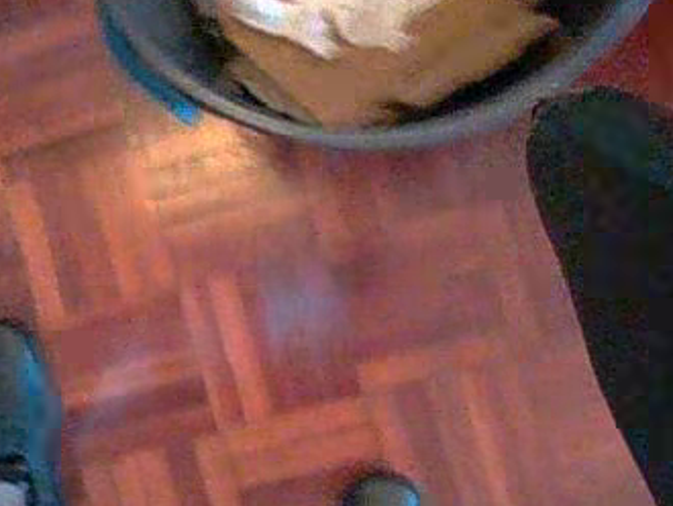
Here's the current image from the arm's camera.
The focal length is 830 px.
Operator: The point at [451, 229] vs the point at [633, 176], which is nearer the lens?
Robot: The point at [633, 176].
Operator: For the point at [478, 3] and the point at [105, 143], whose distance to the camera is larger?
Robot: The point at [105, 143].
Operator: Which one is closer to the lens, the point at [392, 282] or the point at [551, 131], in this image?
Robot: The point at [551, 131].
